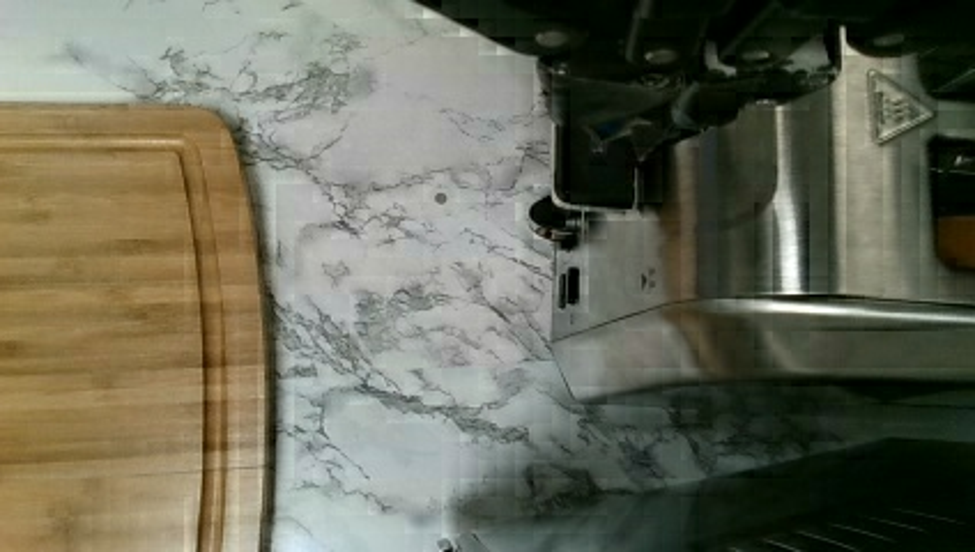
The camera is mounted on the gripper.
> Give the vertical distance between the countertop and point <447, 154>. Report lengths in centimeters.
0.0
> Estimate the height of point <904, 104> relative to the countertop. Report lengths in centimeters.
18.8
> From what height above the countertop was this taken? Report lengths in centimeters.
35.2
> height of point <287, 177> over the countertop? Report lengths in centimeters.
0.0
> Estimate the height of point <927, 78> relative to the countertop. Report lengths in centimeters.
18.9
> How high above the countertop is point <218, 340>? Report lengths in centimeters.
1.7
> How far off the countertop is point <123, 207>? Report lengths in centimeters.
1.9
